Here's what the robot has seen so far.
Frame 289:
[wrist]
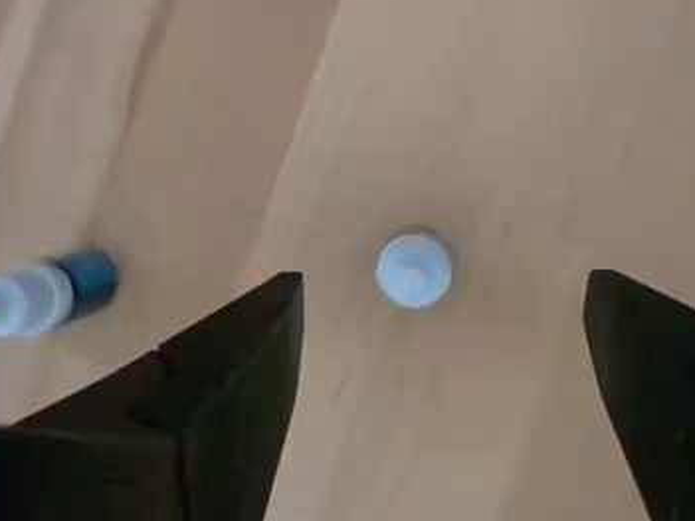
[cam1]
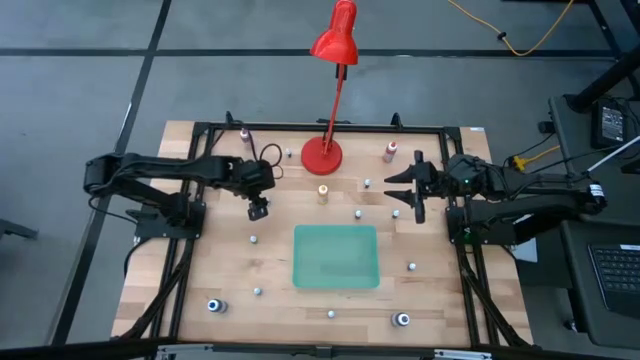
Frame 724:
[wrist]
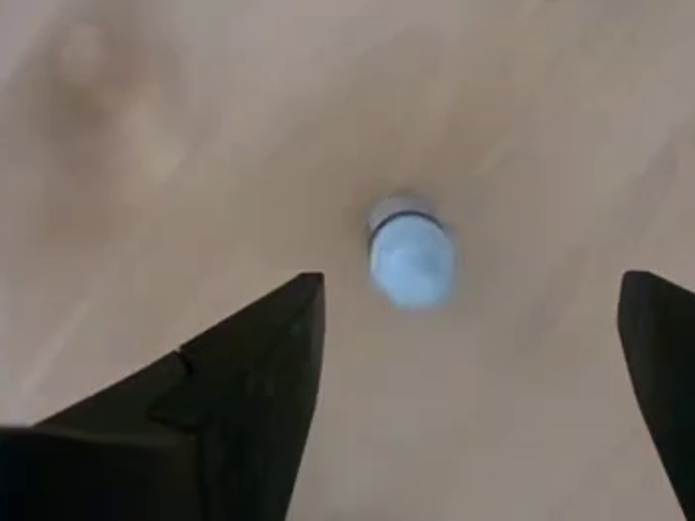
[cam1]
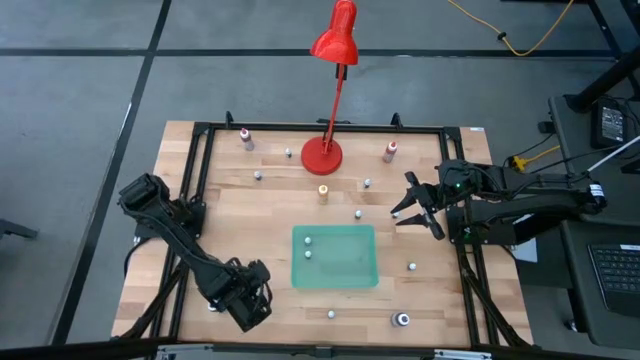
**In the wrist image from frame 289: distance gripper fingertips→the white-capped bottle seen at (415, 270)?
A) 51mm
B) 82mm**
A) 51mm

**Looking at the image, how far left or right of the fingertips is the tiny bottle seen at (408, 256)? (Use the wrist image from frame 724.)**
left 7mm

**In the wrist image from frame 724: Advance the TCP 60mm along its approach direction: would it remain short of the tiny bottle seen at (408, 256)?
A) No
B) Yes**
A) No

